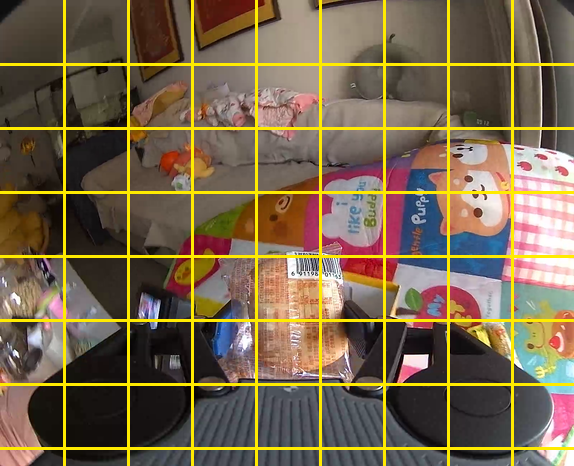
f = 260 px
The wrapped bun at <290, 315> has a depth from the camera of 12 cm.
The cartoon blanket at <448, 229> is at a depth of 40 cm.
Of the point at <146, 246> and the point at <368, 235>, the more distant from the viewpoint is the point at <146, 246>.
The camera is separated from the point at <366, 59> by 95 cm.
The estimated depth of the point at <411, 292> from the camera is 41 cm.
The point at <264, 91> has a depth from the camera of 118 cm.
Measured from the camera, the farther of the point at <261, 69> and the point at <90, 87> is the point at <90, 87>.
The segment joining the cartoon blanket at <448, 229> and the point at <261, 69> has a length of 140 cm.
